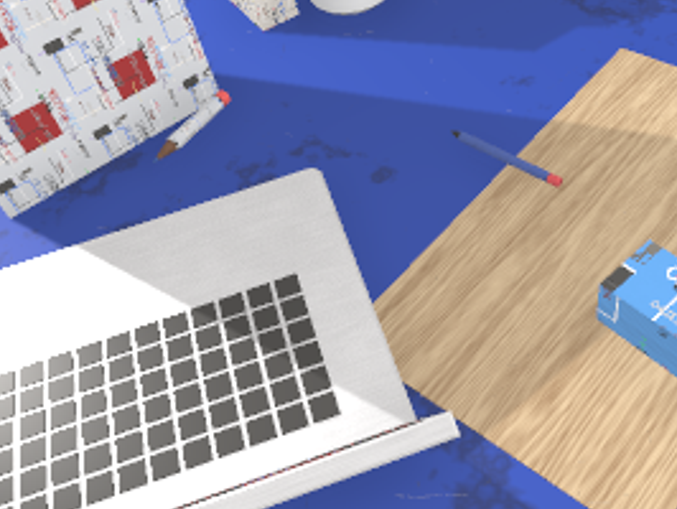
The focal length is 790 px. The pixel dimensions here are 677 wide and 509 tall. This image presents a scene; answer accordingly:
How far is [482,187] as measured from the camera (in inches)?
22.22

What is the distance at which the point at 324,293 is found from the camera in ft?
1.693

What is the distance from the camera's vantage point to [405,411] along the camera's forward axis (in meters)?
0.451

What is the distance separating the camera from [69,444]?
48.2 centimetres
